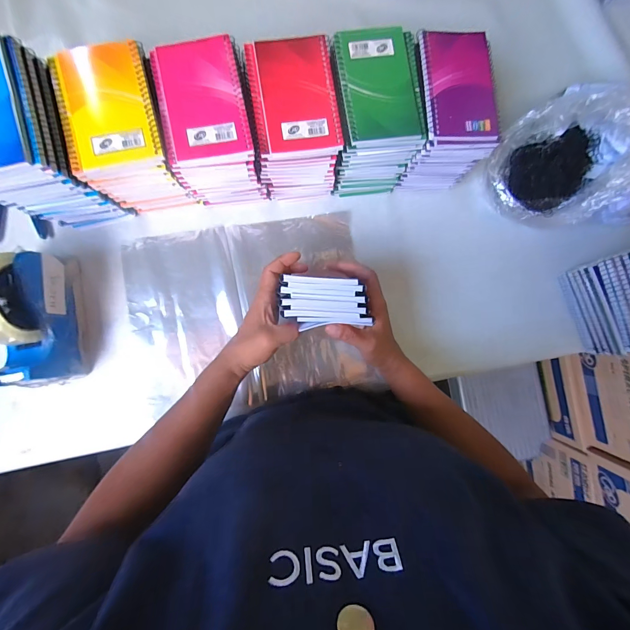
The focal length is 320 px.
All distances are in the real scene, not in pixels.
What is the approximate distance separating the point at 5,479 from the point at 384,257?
3.954 ft

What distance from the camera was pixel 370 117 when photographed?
0.343 metres

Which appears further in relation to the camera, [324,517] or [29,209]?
[29,209]

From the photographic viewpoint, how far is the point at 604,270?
0.412 metres

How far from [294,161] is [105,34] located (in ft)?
1.260

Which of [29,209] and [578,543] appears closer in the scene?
[578,543]

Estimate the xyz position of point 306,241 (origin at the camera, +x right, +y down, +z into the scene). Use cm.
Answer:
(-1.1, -11.1, 47.4)

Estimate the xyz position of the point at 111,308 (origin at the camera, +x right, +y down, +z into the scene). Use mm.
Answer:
(-278, -10, 458)

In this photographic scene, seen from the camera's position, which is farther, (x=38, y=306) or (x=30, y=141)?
(x=38, y=306)

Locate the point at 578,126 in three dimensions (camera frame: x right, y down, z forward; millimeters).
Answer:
(370, -264, 419)

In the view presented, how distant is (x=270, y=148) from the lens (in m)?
0.346

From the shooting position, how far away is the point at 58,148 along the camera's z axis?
0.347 meters

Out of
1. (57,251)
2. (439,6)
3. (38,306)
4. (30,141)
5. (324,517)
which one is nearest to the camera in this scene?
(324,517)

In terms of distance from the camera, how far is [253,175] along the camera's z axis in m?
0.390

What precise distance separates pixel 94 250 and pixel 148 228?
7.6 cm

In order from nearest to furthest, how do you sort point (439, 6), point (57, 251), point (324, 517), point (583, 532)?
point (324, 517) → point (583, 532) → point (57, 251) → point (439, 6)

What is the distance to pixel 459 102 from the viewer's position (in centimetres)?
35.5

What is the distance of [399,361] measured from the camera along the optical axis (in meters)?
0.392

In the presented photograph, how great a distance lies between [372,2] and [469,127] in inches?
13.63

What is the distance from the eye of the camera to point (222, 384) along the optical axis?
35.9 centimetres

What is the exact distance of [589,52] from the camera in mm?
480

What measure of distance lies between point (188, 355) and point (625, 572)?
47.6cm

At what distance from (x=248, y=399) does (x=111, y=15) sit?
602 mm
